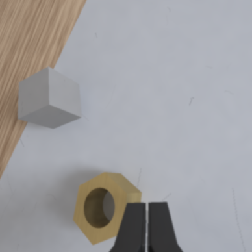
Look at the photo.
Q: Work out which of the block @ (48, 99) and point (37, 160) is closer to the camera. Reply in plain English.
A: The block @ (48, 99) is closer.
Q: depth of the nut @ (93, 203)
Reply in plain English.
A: It's roughly 15.2 cm from the lens.
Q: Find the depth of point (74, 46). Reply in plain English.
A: Somewhere near 22.4 cm.
